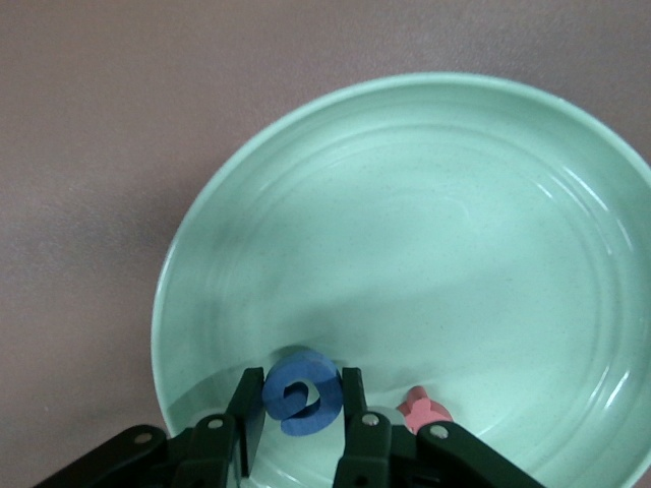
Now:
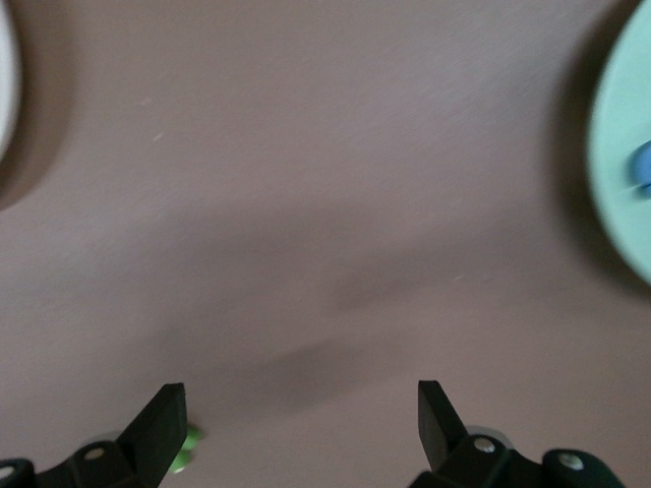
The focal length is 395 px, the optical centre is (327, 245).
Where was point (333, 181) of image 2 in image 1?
out of view
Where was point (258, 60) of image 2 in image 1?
out of view
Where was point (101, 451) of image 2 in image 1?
on the gripper
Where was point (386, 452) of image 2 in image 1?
out of view
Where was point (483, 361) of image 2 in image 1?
out of view
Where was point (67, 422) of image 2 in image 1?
out of view
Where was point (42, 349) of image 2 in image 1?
out of view
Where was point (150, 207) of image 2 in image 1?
out of view
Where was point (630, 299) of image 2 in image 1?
out of view
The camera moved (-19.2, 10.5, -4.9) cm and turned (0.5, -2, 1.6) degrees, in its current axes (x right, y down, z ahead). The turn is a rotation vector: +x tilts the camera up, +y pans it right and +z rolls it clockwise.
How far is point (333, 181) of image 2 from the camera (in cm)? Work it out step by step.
In image 1: out of view, so can't triangulate
Depth by eye ~ 22.8 cm
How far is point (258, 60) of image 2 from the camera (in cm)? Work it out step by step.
In image 1: out of view, so can't triangulate
Depth by eye ~ 21.7 cm
